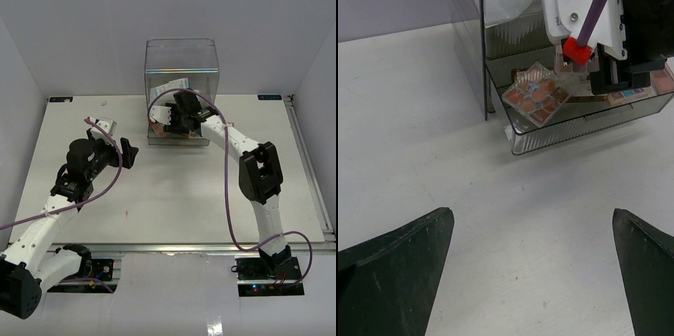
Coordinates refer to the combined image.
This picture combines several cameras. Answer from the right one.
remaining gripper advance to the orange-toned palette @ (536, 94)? 251 millimetres.
